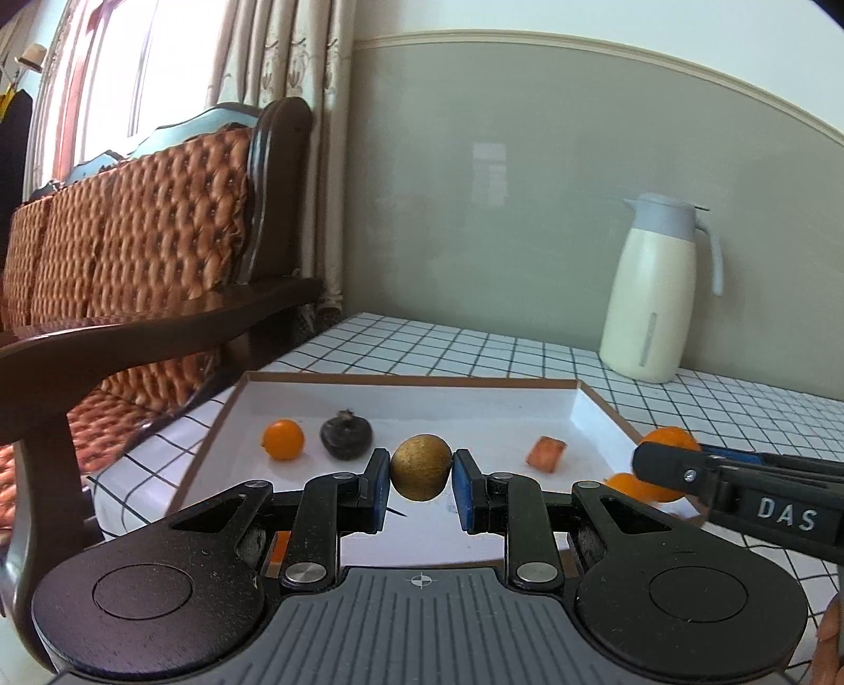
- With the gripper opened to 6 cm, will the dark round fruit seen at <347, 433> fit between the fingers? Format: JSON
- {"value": true}
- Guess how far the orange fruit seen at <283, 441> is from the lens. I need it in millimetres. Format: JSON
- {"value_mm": 289}
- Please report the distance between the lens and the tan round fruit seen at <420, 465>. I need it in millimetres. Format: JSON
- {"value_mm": 134}
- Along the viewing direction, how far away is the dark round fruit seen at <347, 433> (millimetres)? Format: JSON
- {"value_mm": 303}
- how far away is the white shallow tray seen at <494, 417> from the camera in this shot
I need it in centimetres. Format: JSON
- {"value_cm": 38.3}
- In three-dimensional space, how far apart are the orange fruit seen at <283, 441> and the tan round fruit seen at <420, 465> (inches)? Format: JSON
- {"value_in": 7.5}
